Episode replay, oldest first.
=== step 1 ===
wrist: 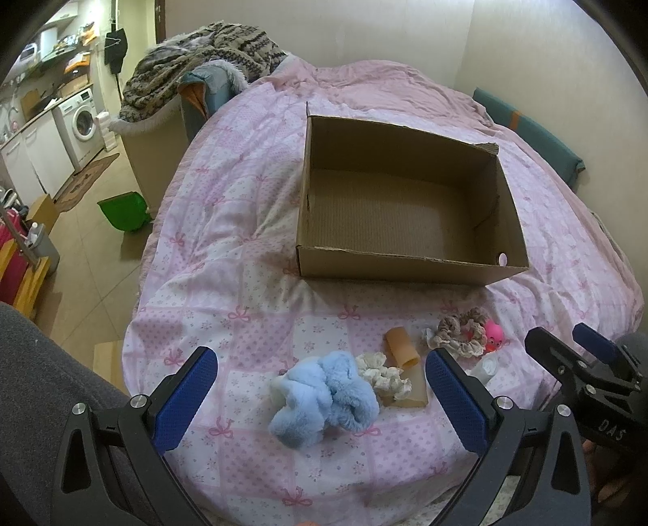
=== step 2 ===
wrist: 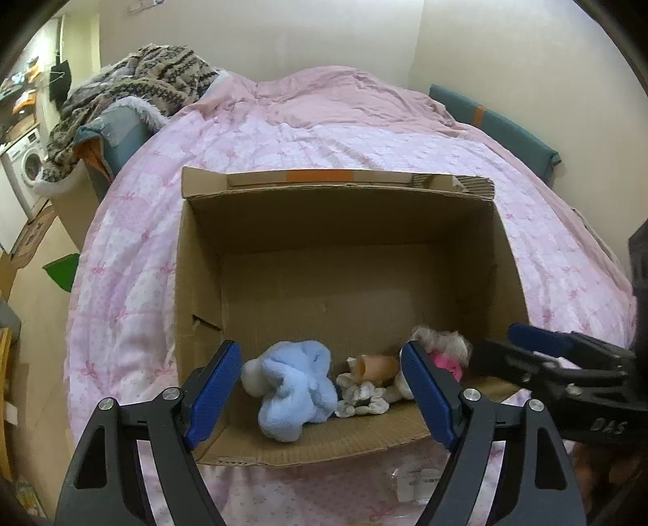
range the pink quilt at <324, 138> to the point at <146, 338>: 65 centimeters
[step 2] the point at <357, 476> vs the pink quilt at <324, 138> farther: The pink quilt at <324, 138>
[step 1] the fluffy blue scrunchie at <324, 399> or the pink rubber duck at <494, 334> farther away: The pink rubber duck
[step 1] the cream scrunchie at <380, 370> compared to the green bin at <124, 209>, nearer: The cream scrunchie
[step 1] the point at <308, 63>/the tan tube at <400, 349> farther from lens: The point at <308, 63>
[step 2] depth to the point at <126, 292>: 25 centimeters
